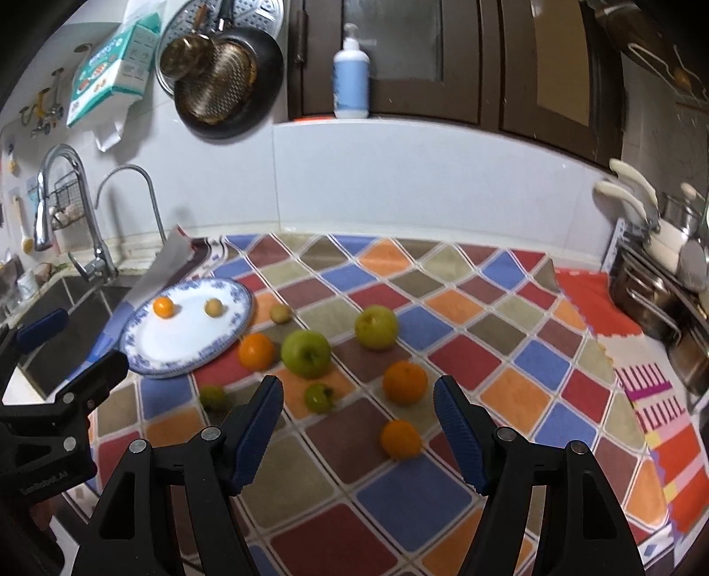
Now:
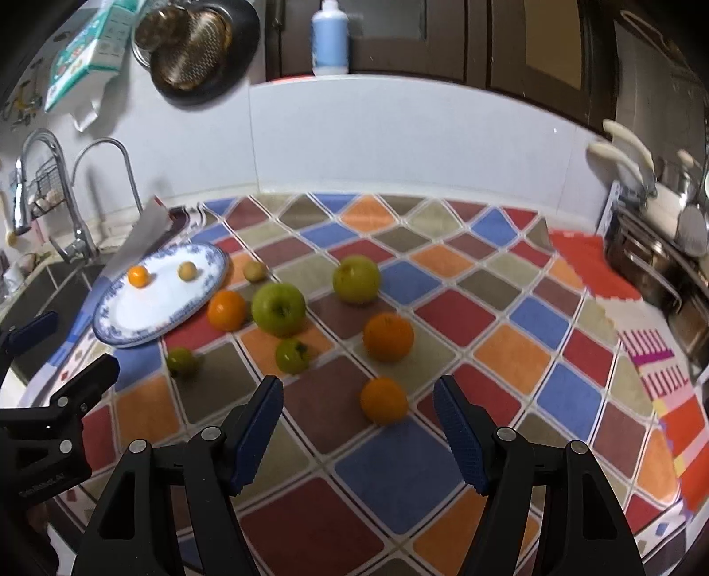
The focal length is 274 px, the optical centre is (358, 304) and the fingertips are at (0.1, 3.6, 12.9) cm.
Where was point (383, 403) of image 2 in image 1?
[399, 441]
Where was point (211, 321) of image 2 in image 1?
[242, 362]
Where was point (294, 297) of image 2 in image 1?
[321, 345]
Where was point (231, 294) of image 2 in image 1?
[260, 337]
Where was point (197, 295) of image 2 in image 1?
[225, 333]
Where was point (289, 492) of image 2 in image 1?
[316, 516]
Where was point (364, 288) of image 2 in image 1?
[383, 336]
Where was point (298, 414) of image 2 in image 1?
[324, 449]
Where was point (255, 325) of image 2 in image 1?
[282, 366]
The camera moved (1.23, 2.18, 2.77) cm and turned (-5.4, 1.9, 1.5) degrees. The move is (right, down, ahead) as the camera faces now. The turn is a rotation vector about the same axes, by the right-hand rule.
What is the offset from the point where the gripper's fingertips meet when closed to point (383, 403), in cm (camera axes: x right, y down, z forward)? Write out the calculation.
Same point in image 1: (399, 441)
Lens distortion: too large to triangulate
Depth by eye ≈ 17.3 cm
Right of the camera ≈ 1.7 cm
Down from the camera ≈ 6.6 cm
Offset = (right, down, depth) − fingertips = (1.7, 6.6, 17.3) − (0.1, 3.6, 12.9) = (1.6, 3.0, 4.4) cm
Is that point where the fingertips would close? no
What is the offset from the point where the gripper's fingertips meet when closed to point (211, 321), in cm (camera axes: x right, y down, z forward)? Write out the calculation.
Same point in image 1: (242, 362)
Lens distortion: too large to triangulate
Depth by eye ≈ 23.6 cm
Right of the camera ≈ -14.1 cm
Down from the camera ≈ 1.7 cm
Offset = (right, down, depth) − fingertips = (-14.1, 1.7, 23.6) − (0.1, 3.6, 12.9) = (-14.2, -1.9, 10.7) cm
Is that point where the fingertips would close? no
